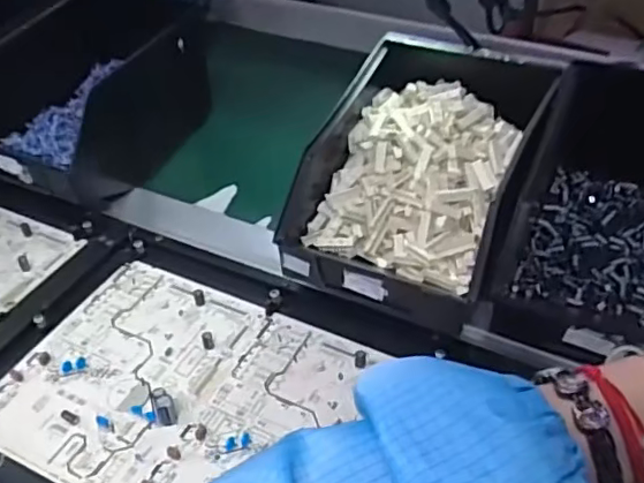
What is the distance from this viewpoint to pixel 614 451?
0.826 ft

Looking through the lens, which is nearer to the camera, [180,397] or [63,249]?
[180,397]

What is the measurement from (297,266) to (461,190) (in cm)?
13.8

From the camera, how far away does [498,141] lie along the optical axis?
534 mm

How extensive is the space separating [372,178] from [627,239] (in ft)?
0.717

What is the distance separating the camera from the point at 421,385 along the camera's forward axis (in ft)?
0.821

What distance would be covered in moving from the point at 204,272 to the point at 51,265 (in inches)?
5.53

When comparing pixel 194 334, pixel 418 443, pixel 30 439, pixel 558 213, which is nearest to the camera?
pixel 418 443

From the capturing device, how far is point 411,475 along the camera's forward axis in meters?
0.230

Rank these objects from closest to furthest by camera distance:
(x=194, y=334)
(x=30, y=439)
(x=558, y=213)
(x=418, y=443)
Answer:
(x=418, y=443)
(x=30, y=439)
(x=194, y=334)
(x=558, y=213)

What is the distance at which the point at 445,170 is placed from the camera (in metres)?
0.529

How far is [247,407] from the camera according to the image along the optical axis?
46.6 cm

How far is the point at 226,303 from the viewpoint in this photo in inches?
21.46

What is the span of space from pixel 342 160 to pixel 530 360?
218 mm

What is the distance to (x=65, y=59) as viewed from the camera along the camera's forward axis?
0.715 meters

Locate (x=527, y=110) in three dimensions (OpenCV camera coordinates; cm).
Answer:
(16.4, -10.3, 55.7)

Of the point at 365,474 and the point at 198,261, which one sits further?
the point at 198,261

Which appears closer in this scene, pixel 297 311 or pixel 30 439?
pixel 30 439

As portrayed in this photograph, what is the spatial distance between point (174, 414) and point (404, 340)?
18.0 centimetres

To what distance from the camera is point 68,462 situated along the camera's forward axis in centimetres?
43.1

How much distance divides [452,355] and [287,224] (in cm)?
15.4

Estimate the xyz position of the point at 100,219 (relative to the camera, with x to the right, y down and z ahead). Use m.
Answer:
(-0.207, -0.019, 0.619)

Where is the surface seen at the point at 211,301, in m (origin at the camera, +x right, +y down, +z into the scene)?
(-0.092, 0.051, 0.549)
